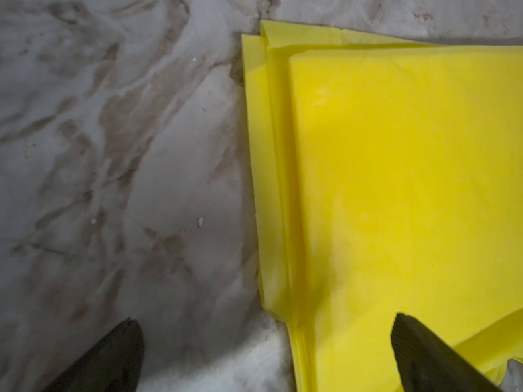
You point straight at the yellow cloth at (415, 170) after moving 3 in to the right and 1 in up.
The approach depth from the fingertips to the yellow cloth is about 2 in.
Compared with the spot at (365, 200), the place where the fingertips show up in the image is lower.
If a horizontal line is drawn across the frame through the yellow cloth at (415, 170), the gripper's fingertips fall below it.
